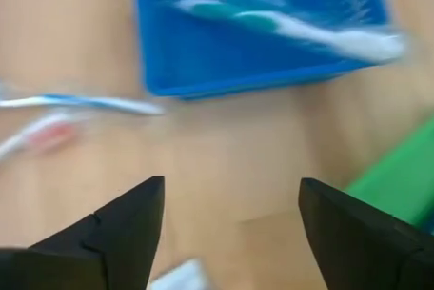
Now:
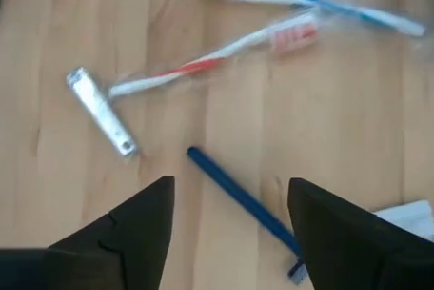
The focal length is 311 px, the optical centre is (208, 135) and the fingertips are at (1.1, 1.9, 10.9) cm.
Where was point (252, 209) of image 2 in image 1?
out of view
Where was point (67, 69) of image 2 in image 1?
out of view
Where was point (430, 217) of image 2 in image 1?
[198, 275]
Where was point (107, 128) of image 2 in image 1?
out of view
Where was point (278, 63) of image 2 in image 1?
[46, 158]
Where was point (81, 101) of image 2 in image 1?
out of view
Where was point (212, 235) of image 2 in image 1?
out of view
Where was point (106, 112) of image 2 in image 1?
out of view
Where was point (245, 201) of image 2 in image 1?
out of view
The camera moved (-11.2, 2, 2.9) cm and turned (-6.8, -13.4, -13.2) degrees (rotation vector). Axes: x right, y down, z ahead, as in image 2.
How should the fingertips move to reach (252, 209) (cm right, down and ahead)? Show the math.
In image 1: out of view, so can't triangulate
Depth by eye ≈ 20.4 cm
Right of the camera = (x − centre x) × depth ÷ focal length = (252 − 208) × 20.4 ÷ 311 = 2.9 cm
Down from the camera = (y − centre y) × depth ÷ focal length = (209 − 135) × 20.4 ÷ 311 = 4.9 cm
From the fingertips = (right, down, depth) − fingertips = (2.9, 4.9, 20.4) − (1.1, 1.9, 10.9) = (1.8, 3.0, 9.5) cm
If I closed now, would that point be between the fingertips? no
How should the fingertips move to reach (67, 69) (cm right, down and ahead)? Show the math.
In image 1: out of view, so can't triangulate
Depth by eye ≈ 25.7 cm
Right of the camera ≈ -11.8 cm
Down from the camera ≈ -5.5 cm
From the fingertips = (right, down, depth) − fingertips = (-11.8, -5.5, 25.7) − (1.1, 1.9, 10.9) = (-12.9, -7.4, 14.8) cm
If I closed now, would that point be between the fingertips? no
